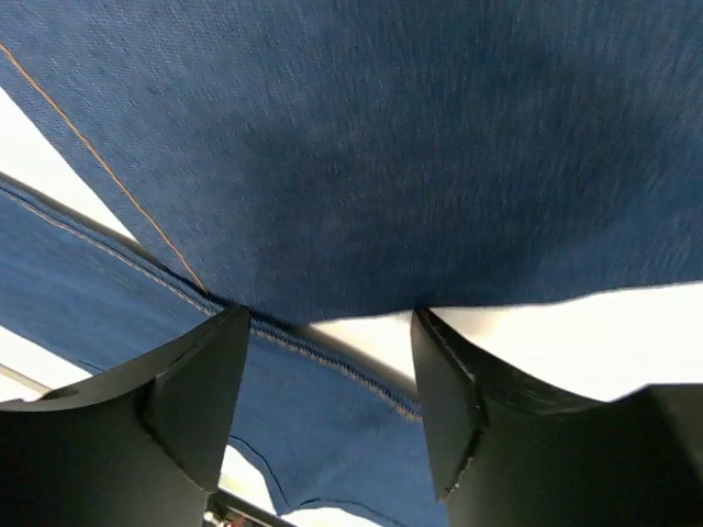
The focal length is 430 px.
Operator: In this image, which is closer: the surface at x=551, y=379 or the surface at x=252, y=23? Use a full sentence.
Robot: Of the surface at x=551, y=379 and the surface at x=252, y=23, the one in front from the camera's view is the surface at x=252, y=23.
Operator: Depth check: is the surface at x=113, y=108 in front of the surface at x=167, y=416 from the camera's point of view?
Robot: No
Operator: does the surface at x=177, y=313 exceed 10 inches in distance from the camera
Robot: No
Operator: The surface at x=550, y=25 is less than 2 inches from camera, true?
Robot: No
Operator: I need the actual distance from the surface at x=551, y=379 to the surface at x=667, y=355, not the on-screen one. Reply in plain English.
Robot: Straight-line distance, the surface at x=551, y=379 to the surface at x=667, y=355: 1.4 inches.
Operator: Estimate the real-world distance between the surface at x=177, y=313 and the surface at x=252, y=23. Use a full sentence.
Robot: Taking depth into account, the surface at x=177, y=313 and the surface at x=252, y=23 are 5.5 inches apart.
